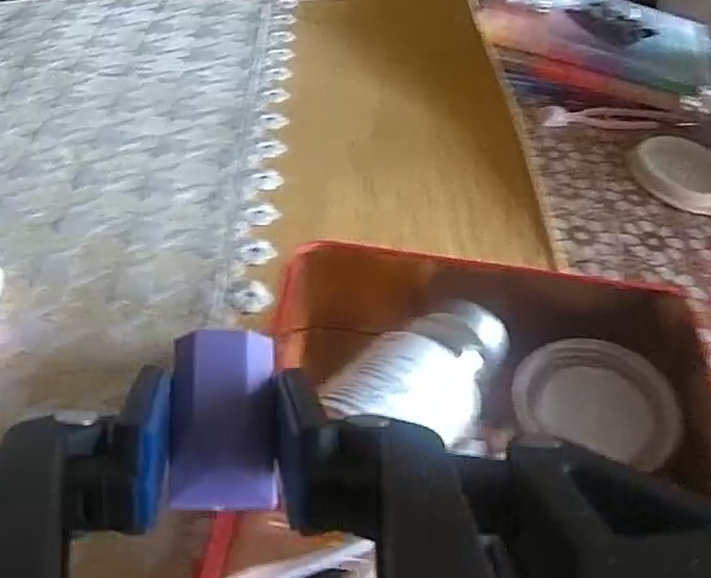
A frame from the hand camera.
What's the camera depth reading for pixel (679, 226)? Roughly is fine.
19 inches
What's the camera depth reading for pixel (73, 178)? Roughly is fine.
18 inches
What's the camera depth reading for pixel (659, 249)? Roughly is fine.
18 inches
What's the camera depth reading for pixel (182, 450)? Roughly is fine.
5 inches
